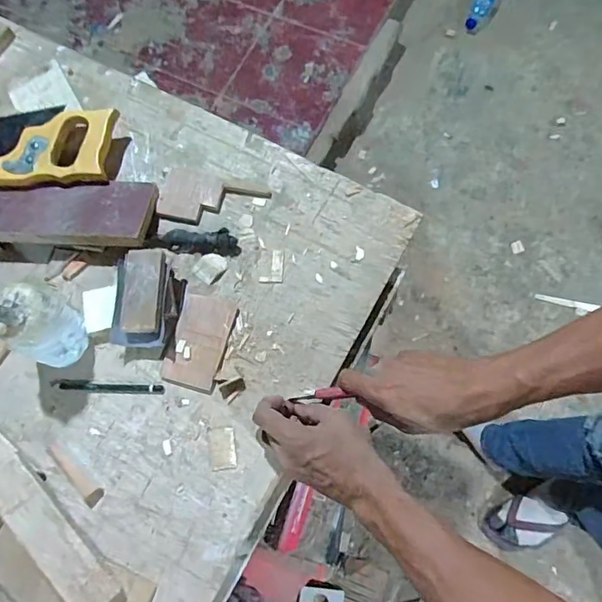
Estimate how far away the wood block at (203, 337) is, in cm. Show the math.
Edges: (214, 296), (183, 387)
Real size parallel to the image plane ~ 10.8 cm
Size in pixels = sqrt((214 - 183)**2 + (387 - 296)**2) = 96 px
Focal length ~ 500 px
Distance from the camera = focal length * real size / size in pixels = 500 * 10.8 / 96 = 56.2 cm
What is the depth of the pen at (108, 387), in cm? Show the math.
Edges: (52, 383), (165, 390)
Real size parallel to the image plane ~ 12.7 cm
Size in pixels = sqrt((165 - 52)**2 + (390 - 383)**2) = 113 px
Distance from the camera = focal length * real size / size in pixels = 500 * 12.7 / 113 = 56.2 cm
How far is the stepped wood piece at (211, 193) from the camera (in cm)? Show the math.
Edges: (164, 178), (271, 197)
Real size parallel to the image plane ~ 13.6 cm
Size in pixels = sqrt((271 - 164)**2 + (197 - 178)**2) = 109 px
Distance from the camera = focal length * real size / size in pixels = 500 * 13.6 / 109 = 62.4 cm
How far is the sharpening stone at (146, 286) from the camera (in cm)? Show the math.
Edges: (146, 249), (140, 333)
Real size parallel to the image plane ~ 9.4 cm
Size in pixels = sqrt((146 - 140)**2 + (333 - 249)**2) = 84 px
Distance from the camera = focal length * real size / size in pixels = 500 * 9.4 / 84 = 56.0 cm
